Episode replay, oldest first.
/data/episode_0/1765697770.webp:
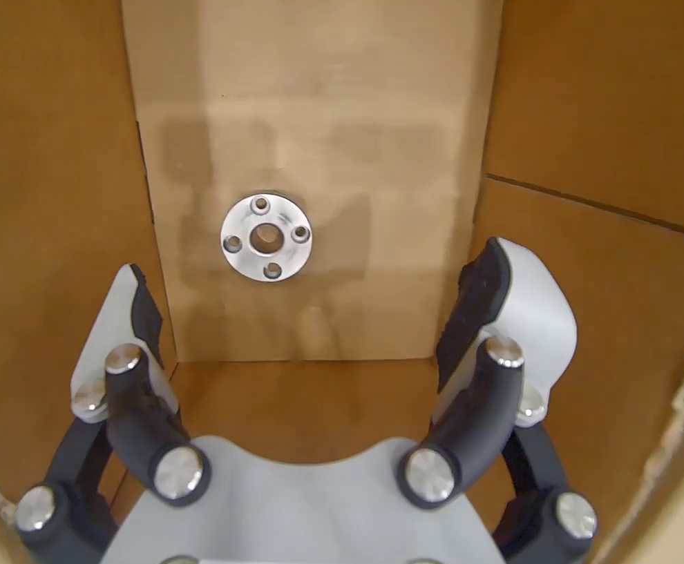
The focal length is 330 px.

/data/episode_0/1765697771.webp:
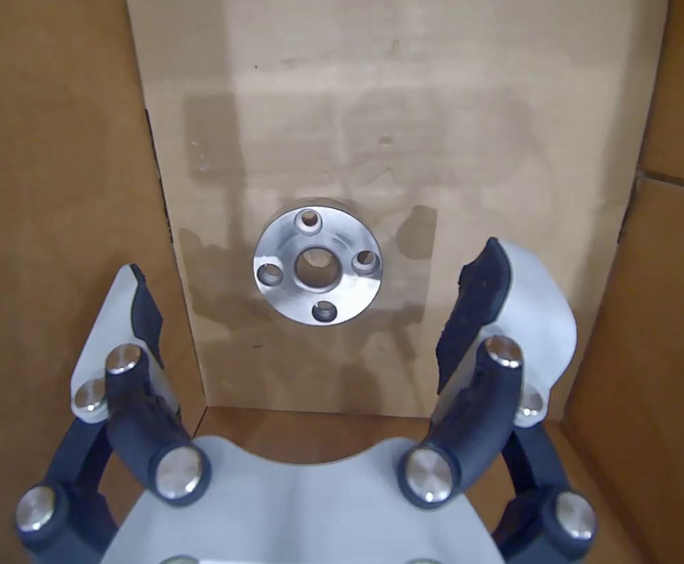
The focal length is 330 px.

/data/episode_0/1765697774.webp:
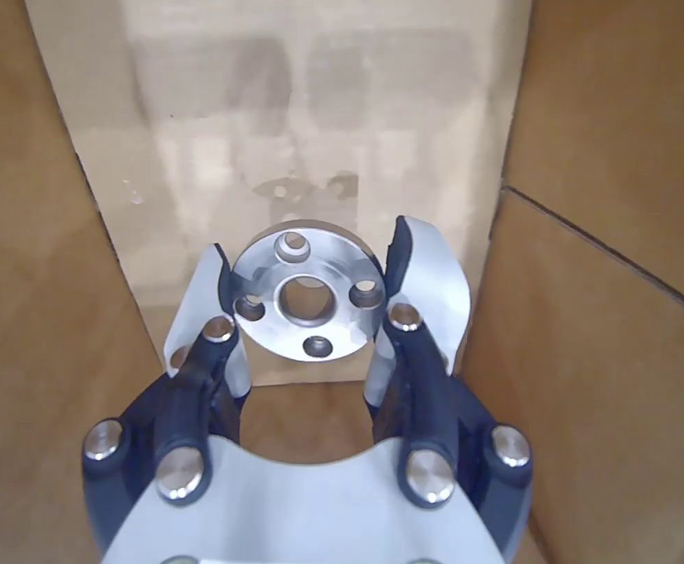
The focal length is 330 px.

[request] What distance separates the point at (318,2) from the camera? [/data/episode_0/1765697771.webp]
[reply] 11.3 cm
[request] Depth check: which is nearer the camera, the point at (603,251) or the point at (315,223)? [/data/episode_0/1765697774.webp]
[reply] the point at (315,223)
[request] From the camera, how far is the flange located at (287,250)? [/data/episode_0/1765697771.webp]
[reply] 14.1 cm
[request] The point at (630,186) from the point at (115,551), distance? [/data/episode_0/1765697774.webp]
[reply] 16.7 cm
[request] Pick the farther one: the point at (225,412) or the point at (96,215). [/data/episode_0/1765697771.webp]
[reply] the point at (225,412)
